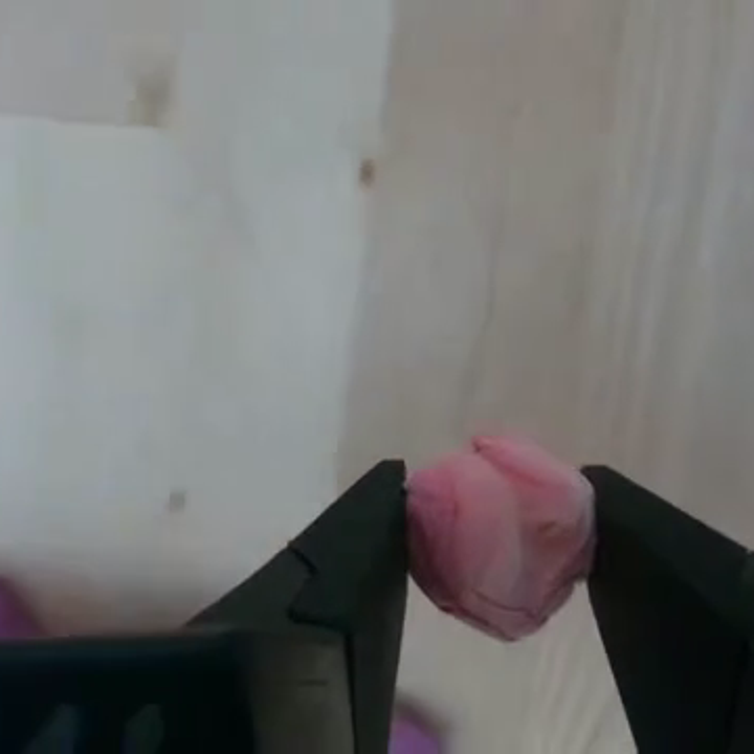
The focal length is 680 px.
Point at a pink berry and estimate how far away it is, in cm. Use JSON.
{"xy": [499, 533], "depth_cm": 9.6}
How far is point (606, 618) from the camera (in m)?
0.093
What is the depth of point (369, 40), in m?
0.142
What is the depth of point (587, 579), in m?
0.098
